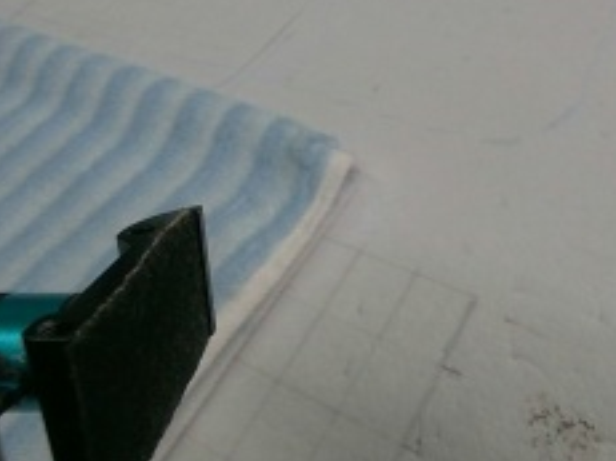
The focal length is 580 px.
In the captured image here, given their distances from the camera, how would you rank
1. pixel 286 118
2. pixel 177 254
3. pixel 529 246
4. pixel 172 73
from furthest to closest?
1. pixel 172 73
2. pixel 286 118
3. pixel 529 246
4. pixel 177 254

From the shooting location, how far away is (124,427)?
78mm

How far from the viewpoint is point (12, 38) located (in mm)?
295

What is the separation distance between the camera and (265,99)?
0.780 feet

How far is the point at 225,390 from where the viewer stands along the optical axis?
16.8cm

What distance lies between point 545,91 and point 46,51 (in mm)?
225

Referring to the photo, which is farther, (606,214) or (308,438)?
(606,214)

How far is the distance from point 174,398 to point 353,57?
0.610ft

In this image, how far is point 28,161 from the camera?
239 millimetres

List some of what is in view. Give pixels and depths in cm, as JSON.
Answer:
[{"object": "towel", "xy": [14, 187], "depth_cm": 23.1}]

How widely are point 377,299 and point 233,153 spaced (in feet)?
0.271

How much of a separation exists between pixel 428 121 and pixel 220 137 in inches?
3.13

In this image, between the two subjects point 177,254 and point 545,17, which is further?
point 545,17

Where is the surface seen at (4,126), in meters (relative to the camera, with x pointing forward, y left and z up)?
(0.255, 0.125, 0.044)

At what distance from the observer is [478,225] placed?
0.606 feet

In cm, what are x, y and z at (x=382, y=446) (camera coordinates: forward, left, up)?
(15.0, -2.0, -5.6)

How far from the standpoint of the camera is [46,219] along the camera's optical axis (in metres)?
0.218

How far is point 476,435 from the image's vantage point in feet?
0.482
